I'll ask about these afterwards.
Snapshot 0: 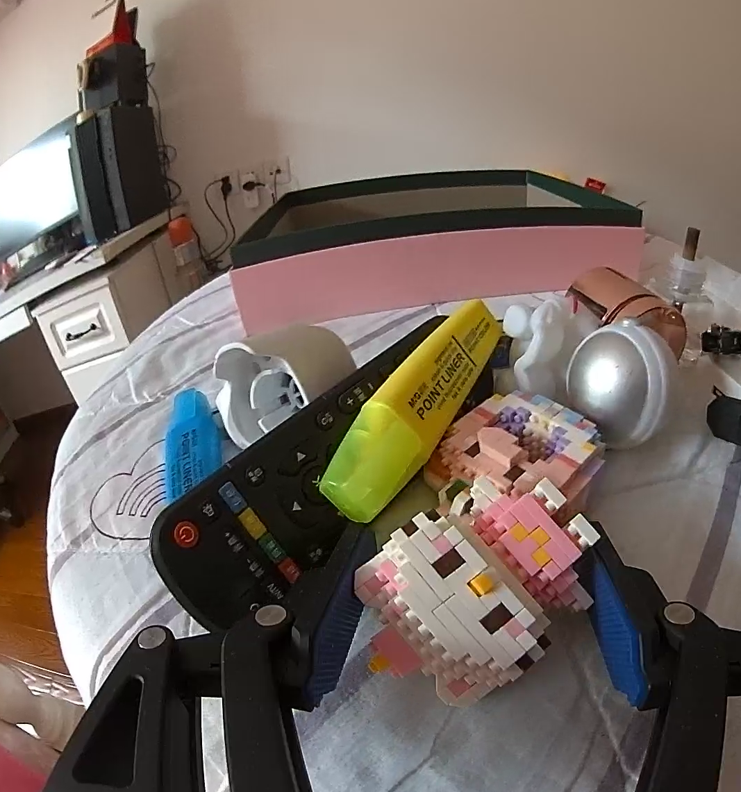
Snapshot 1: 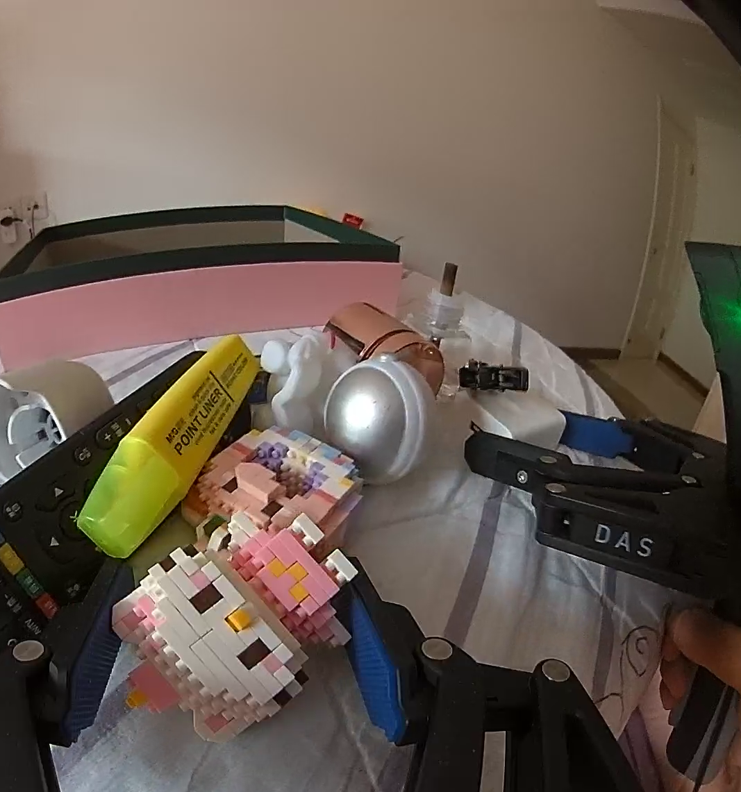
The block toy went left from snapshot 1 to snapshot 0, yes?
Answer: No
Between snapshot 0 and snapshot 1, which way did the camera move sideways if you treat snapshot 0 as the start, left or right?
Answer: Right
